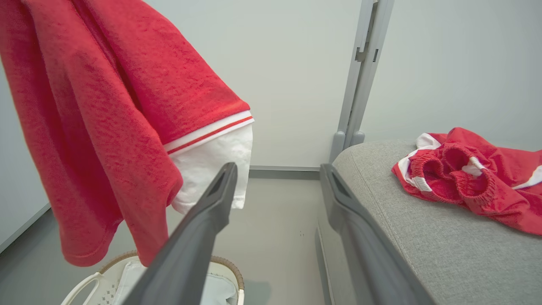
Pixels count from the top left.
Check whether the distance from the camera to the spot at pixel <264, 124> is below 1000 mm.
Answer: yes
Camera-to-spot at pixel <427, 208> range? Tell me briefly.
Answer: Around 279 mm.
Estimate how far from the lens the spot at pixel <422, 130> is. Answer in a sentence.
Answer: It's about 710 mm away.
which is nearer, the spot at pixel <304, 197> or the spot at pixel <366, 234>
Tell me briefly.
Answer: The spot at pixel <366, 234>, by the look of it.
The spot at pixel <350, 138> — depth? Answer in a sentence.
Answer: It's roughly 734 mm from the lens.
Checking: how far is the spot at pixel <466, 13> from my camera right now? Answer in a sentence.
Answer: The spot at pixel <466, 13> sits about 529 mm away.
